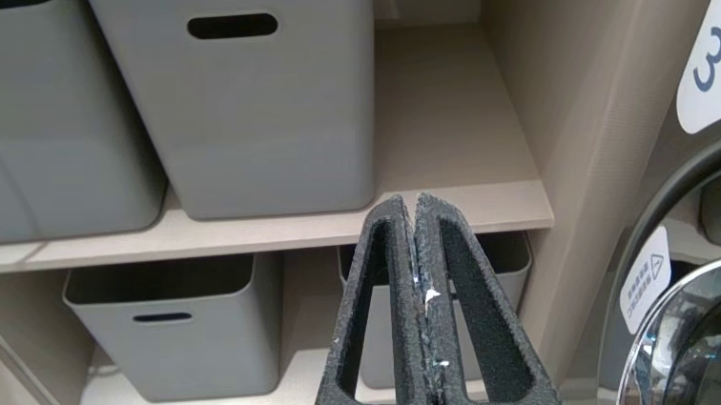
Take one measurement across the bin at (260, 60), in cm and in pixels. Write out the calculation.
Actual size ≈ 22.9 cm
Endpoints: (122, 69), (372, 53)
Size in pixels = √((372 − 122)² + (69 − 53)²) = 251 px
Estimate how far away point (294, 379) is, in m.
1.052
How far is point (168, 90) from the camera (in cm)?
58.7
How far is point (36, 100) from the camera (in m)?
0.573
